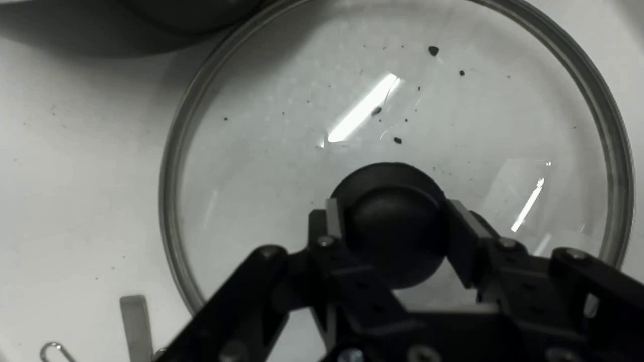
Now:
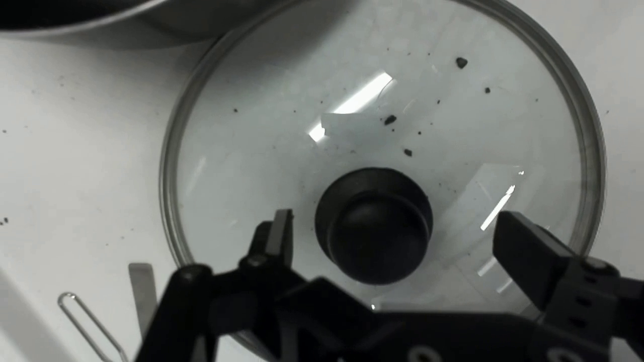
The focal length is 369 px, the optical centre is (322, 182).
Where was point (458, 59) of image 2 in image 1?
[430, 48]
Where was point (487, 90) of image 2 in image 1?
[461, 73]
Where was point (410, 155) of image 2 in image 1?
[401, 142]
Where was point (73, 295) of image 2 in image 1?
[59, 345]
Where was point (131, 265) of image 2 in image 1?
[122, 299]
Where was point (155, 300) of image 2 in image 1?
[150, 338]
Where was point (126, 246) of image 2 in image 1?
[117, 277]
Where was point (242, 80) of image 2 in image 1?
[231, 89]
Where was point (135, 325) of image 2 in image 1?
out of view
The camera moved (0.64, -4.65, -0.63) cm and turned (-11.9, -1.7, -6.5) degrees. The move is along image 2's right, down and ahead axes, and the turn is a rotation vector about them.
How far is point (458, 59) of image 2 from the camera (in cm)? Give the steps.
Match in image 1: (430, 48)
Lens distortion: small
Corrected for the turn = (430, 48) rotated by (11.9, 1.7, 6.5) degrees = (475, -33)
Shift in y = -33 − 59 = -92 px
Pixels from centre = -33 − 182 = -215 px
Depth = (focal length × move down − pixels from centre × move ahead) ÷ shift = (369 × (-4.65) − (-215) × (-0.63)) ÷ (-92) = (-1715.85 − 135.45) ÷ (-92) = -1851.3 ÷ (-92) = 20.1 cm
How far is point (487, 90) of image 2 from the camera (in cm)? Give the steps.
Match in image 1: (461, 73)
Lens distortion: small
Corrected for the turn = (461, 73) rotated by (11.9, 1.7, 6.5) degrees = (503, 0)
Shift in y = 0 − 90 = -90 px
Pixels from centre = 0 − 182 = -182 px
Depth = (focal length × move down − pixels from centre × move ahead) ÷ shift = (369 × (-4.65) − (-182) × (-0.63)) ÷ (-90) = (-1715.85 − 114.66) ÷ (-90) = -1830.51 ÷ (-90) = 20.3 cm
